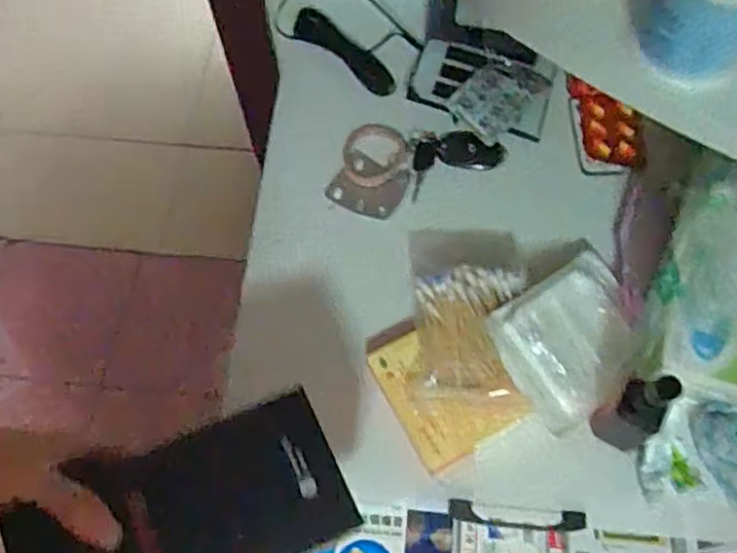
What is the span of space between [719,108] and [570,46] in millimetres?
58

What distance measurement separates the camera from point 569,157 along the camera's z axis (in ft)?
2.01

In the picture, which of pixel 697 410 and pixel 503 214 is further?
pixel 503 214

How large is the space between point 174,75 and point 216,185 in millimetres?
595

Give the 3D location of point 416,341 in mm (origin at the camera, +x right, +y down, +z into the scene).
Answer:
(37, 50, 523)

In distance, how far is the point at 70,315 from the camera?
1.44 meters

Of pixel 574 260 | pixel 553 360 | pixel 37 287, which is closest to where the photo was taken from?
pixel 553 360

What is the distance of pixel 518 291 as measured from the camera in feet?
1.70

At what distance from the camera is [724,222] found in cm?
45.8

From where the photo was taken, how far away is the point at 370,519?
0.82 meters

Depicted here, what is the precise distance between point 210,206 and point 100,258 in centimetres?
30.7

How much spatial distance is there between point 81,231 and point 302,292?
4.000 ft

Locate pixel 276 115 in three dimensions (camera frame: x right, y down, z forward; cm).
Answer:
(-9.0, -15.7, 66.2)

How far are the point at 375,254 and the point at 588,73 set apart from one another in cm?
36.9

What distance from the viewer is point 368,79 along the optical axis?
665 mm

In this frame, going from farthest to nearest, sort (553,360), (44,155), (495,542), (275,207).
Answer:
(44,155), (495,542), (275,207), (553,360)

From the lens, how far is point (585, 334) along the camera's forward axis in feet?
1.65

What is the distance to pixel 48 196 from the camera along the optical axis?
1.63 m

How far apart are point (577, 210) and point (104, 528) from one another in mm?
445

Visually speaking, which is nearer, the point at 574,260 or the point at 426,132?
the point at 574,260

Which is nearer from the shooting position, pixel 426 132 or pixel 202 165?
pixel 426 132

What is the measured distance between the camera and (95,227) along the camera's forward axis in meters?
1.66

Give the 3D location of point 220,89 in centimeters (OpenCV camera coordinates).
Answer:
(-35.6, -45.2, 163.8)
